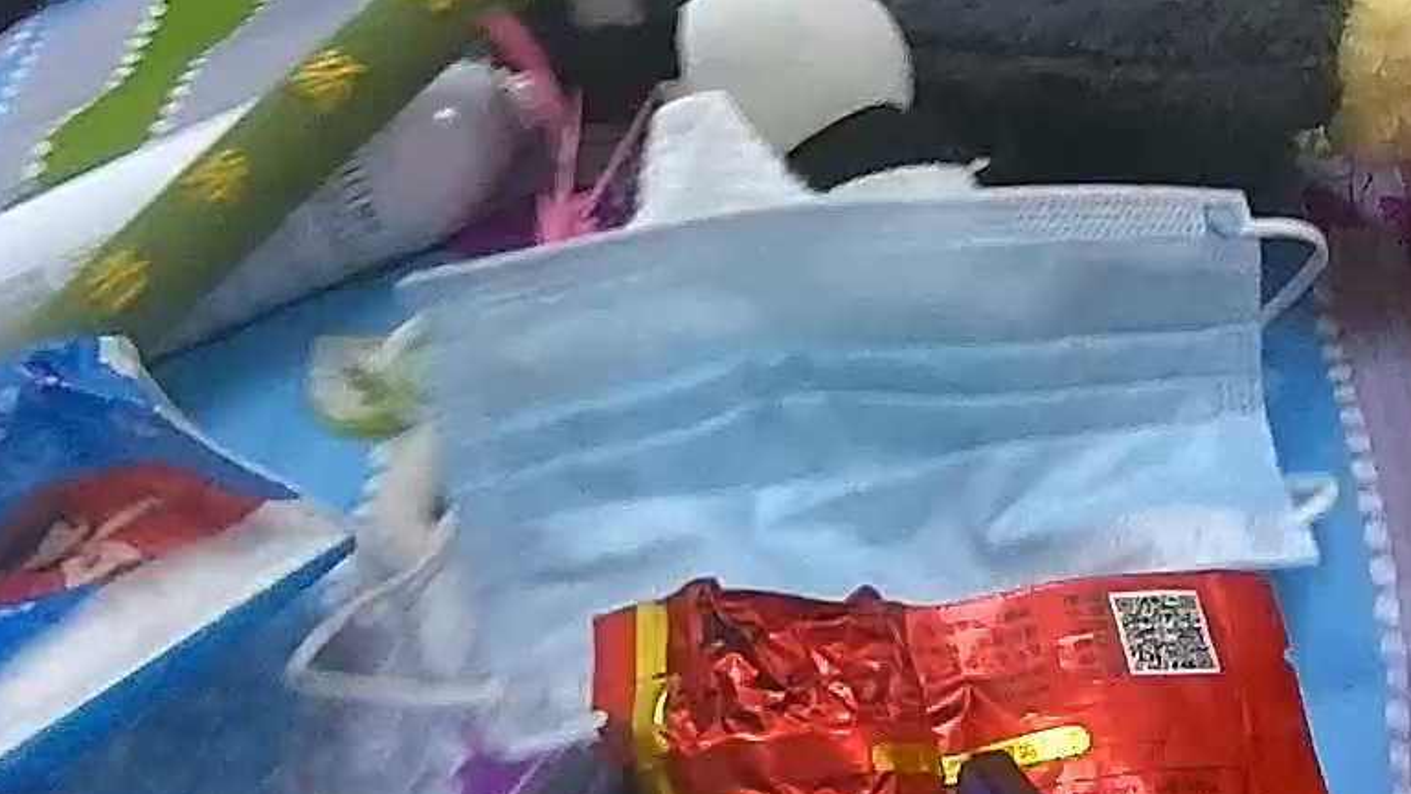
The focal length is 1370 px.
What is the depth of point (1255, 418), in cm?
28.1
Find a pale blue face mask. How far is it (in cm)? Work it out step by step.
Location: (923, 403)
Edge pixels: (450, 509), (1259, 354)
Size in pixels = √((1259 − 450)² + (509 − 354)²) = 824 px
Actual size ≈ 17.0 cm
Distance = focal length × actual size ÷ size in pixels = 1370 × 17.0 ÷ 824 = 28.3 cm
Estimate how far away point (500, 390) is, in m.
0.253
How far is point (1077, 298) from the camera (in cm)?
27.3
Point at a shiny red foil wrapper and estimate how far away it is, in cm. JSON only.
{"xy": [801, 743], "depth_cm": 15.0}
